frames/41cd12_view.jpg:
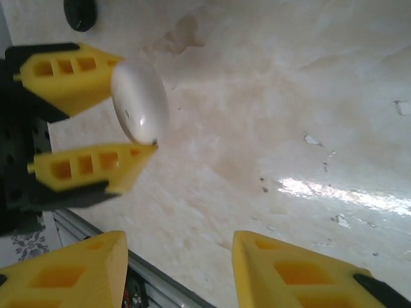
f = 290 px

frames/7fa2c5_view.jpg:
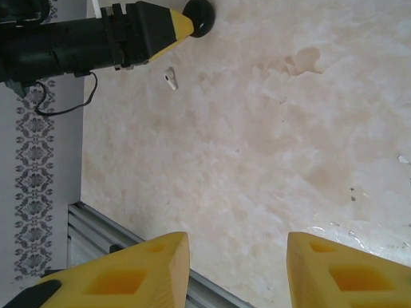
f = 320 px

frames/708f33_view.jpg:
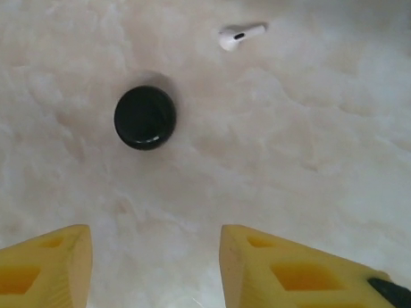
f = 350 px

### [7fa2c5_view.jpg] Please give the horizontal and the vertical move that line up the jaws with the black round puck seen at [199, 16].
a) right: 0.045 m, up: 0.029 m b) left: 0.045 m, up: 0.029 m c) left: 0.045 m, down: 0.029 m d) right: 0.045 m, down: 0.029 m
b

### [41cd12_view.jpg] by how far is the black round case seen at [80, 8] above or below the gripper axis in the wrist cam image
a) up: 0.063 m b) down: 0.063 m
a

